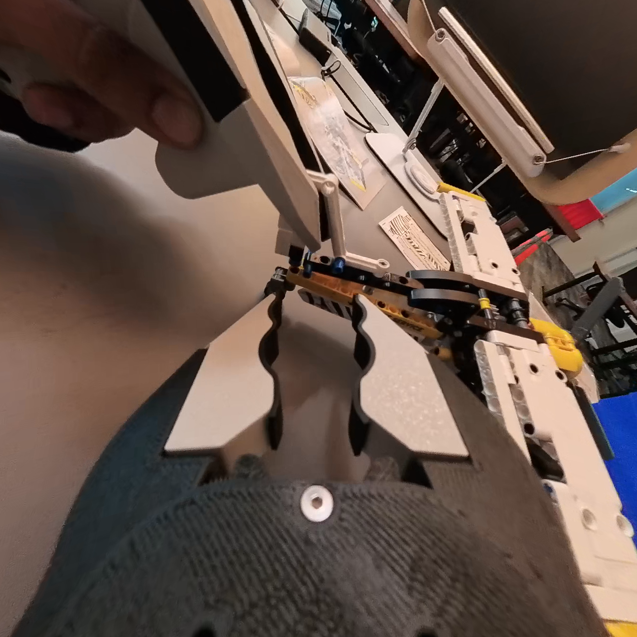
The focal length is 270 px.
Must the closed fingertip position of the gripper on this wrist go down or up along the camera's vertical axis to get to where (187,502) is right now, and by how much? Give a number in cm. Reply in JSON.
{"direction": "down", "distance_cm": 4.9}

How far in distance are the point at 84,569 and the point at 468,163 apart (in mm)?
2461

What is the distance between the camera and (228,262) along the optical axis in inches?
7.02

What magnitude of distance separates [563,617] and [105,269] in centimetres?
18.5

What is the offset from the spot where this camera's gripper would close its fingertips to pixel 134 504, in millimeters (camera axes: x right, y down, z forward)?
(-36, 51, -100)

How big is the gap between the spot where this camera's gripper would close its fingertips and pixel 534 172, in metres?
0.356

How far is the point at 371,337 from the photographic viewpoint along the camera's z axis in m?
0.100

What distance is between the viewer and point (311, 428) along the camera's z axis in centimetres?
15.9

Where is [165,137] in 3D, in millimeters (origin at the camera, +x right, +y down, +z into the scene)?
(-57, -68, 100)

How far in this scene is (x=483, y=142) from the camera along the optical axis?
1.531 m

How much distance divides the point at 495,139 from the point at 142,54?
404 millimetres

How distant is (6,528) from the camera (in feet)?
0.281

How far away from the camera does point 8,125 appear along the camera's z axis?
4.65 inches

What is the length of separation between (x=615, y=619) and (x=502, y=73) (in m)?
0.465

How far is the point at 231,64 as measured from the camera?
0.079 metres

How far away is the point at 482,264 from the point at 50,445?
242 millimetres

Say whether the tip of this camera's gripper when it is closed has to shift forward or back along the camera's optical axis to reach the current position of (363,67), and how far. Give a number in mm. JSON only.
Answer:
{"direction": "forward", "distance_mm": 1390}

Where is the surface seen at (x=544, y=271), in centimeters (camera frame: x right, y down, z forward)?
(365.3, -75.3, 431.8)

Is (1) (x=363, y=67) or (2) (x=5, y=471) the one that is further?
(1) (x=363, y=67)

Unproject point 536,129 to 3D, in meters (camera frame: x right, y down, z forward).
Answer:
(0.256, -0.222, 0.314)

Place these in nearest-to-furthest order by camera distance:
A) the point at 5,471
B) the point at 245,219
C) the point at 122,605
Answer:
the point at 122,605
the point at 5,471
the point at 245,219

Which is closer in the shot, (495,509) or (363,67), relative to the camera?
(495,509)

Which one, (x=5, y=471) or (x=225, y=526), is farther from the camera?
(x=5, y=471)

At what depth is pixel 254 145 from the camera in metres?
0.094

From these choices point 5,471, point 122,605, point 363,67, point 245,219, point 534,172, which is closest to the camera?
point 122,605

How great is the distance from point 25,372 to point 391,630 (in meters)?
0.142

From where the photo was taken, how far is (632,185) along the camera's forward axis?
4865 mm
